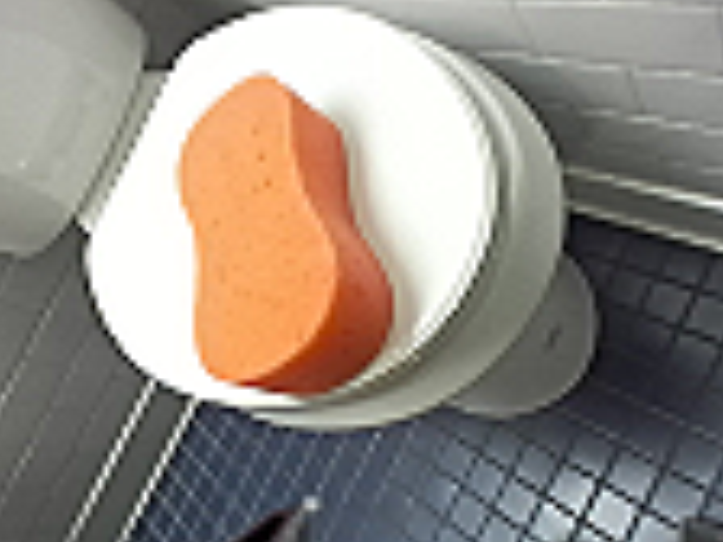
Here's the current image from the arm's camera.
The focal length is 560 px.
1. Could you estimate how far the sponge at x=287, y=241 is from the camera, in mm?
346 millimetres
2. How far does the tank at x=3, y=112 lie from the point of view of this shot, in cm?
64.5 centimetres
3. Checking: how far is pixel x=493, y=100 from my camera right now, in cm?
40.9 centimetres
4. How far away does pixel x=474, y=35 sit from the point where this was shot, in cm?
53.2 centimetres
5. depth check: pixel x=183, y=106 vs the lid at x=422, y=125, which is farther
Pixel x=183, y=106
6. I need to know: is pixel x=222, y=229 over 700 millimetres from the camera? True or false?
False
